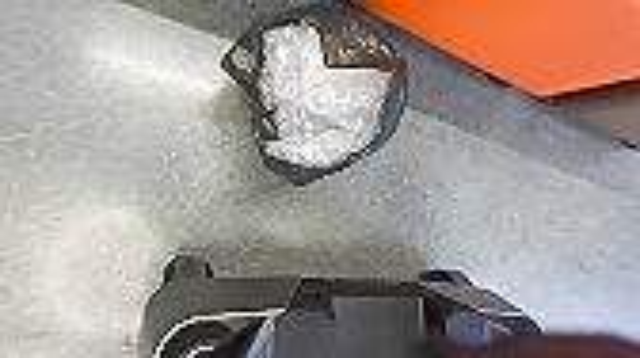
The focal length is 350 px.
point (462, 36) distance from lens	69.9cm
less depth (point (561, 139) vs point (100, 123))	point (100, 123)
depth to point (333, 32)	51.3cm
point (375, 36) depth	55.1cm
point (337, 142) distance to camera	54.6cm
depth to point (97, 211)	62.2cm
